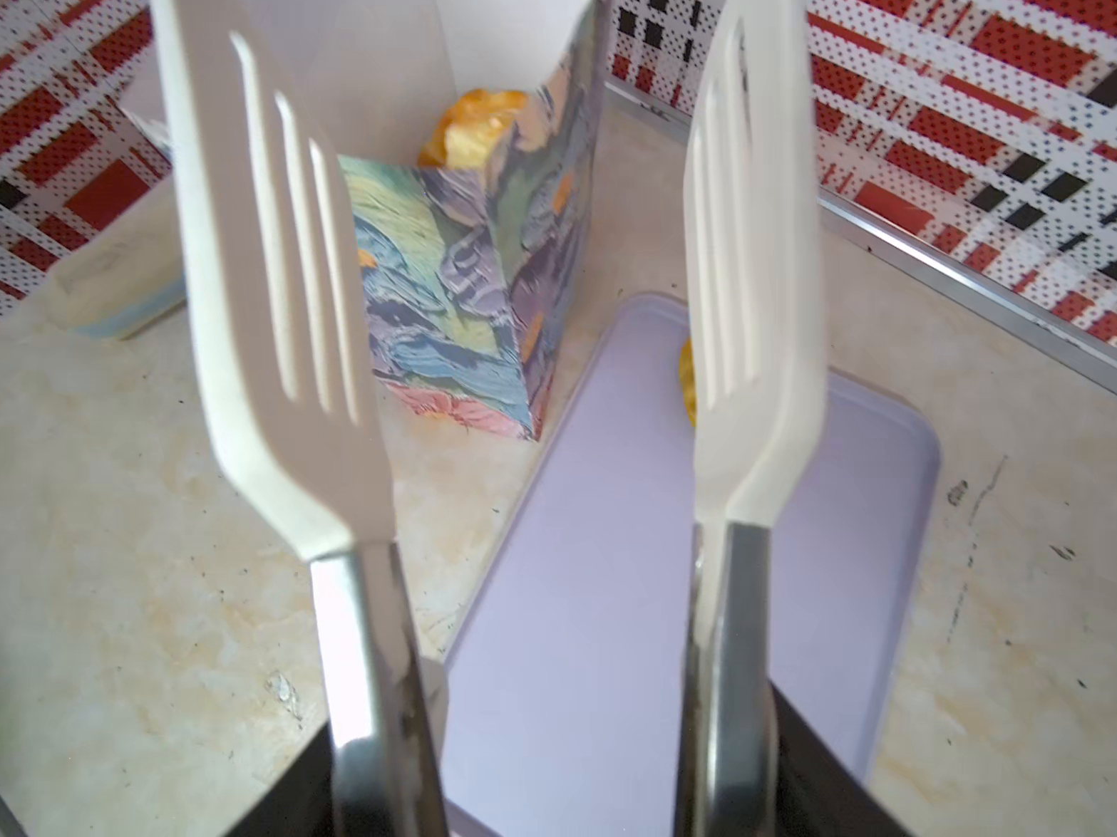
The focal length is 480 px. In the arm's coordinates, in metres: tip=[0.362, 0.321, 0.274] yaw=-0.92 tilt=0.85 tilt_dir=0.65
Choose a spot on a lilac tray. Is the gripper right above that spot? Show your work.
Lilac tray: pixel (567, 651)
Going straight down, the gripper lands at: (551, 625)
Offset right in the image ≈ 0.011 m
Offset up in the image ≈ -0.016 m
Image right, in the arm's axes = (cos(yaw), sin(yaw)) = (cos(-0.92), sin(-0.92)) = (0.606, -0.796)
Image up, in the arm's axes = (-sin(yaw), cos(yaw)) = (0.796, 0.606)
Move = offset right × image right + offset up × image up = 0.011 × (0.606, -0.796) + (-0.016) × (0.796, 0.606) = (-0.006, -0.018) m
New position = tip + move = (0.362, 0.321) + (-0.006, -0.018) = (0.356, 0.303) m
Length of the move = √((-0.006)² + (-0.018)²) = 0.019 m
Lined up (within 0.02 m)? 0.019 < 0.02, so yes
